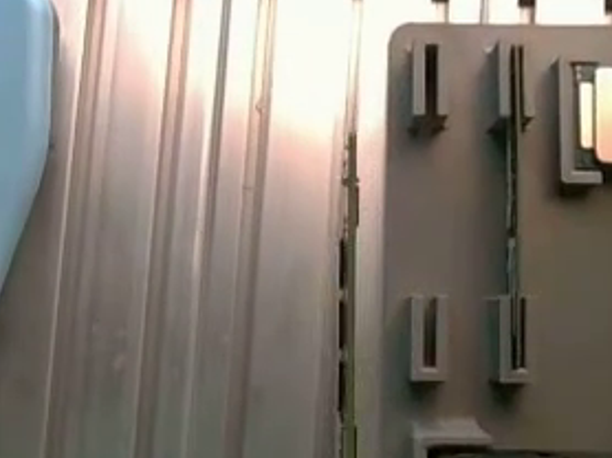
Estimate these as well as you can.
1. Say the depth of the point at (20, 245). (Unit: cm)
Its depth is about 39 centimeters.
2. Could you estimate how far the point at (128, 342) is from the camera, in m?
Estimated at 0.39 meters.
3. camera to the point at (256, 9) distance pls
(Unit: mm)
It's about 405 millimeters away.
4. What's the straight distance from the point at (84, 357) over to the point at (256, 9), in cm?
Roughly 18 centimeters.
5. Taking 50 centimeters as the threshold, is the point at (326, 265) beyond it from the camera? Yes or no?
no
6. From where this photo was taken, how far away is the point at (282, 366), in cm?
Somewhere near 38 centimeters.
